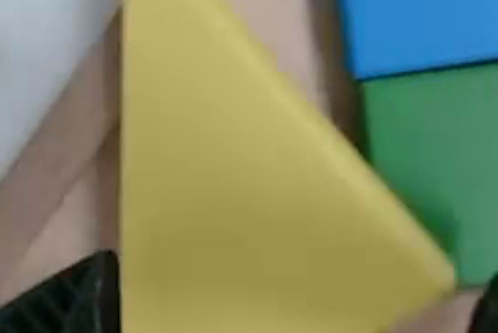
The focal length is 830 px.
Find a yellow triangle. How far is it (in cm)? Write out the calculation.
Location: (272, 256)
Edges: (122, 201), (402, 204)
Span in the image = √((402 − 122)² + (204 − 201)²) = 280 px
True span ≈ 4.3 cm
Depth = focal length × true span / span in the image = 830 × 4.3 / 280 = 12.7 cm
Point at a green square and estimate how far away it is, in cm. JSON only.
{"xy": [497, 151], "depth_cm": 12.7}
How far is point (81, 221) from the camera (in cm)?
14.2
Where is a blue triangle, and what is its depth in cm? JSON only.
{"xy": [427, 2], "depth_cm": 12.2}
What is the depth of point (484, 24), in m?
0.12
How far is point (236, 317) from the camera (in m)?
0.13
